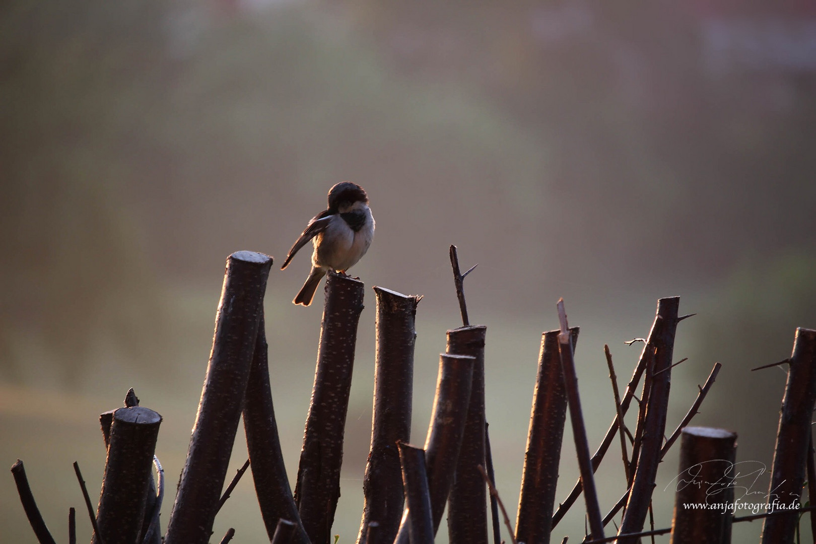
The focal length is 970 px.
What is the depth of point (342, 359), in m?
0.987
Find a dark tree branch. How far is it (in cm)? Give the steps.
Pixel: (608, 434)
Edge pixels: (554, 525), (650, 351)
Span in pixels = √((650 − 554)² + (525 − 351)²) = 199 px
Real span ≈ 20.4 cm
Depth = focal length × real span ÷ span in pixels = 970 × 20.4 ÷ 199 = 99.4 cm
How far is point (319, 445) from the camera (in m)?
0.989
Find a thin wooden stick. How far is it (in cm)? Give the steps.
Pixel: (618, 413)
Edge pixels: (605, 344), (628, 481)
Span in pixels = √((628 − 605)² + (481 − 344)²) = 139 px
Real span ≈ 12.9 cm
Depth = focal length × real span ÷ span in pixels = 970 × 12.9 ÷ 139 = 90.0 cm
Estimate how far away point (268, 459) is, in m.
0.973
